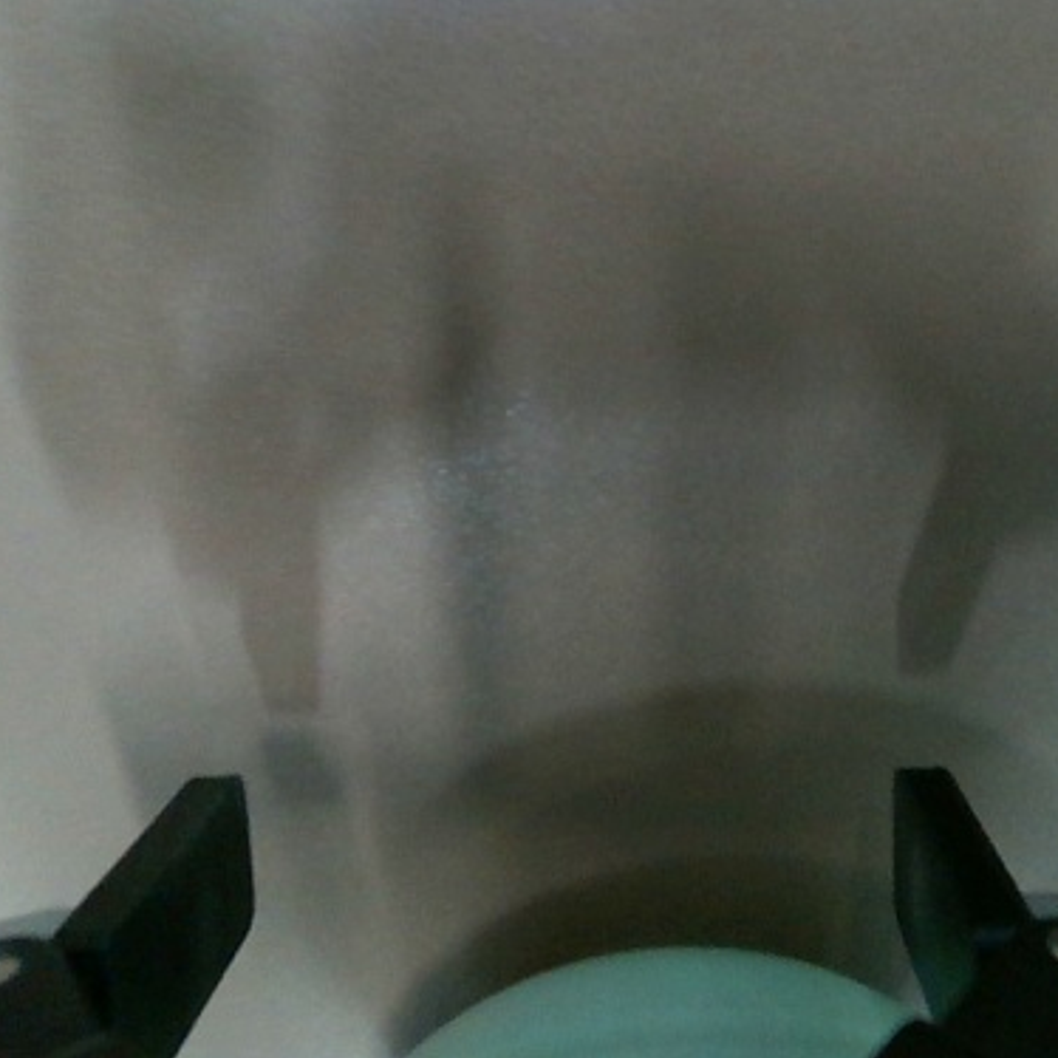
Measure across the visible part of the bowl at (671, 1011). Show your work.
True size ≈ 6.9 cm
Opposite edges: (476, 1004), (903, 1004)
Size in pixels = 903 - 476 = 427 px
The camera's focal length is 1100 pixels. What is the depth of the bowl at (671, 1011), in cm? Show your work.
Depth = focal length × true size / size in pixels = 1100 × 6.9 / 427 = 17.8 cm
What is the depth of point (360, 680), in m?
0.162
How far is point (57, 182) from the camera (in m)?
0.127
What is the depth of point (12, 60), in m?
0.121
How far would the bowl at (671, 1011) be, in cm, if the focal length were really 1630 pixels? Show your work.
Depth = focal length × true size / size in pixels = 1630 × 6.9 / 427 = 26.3 cm
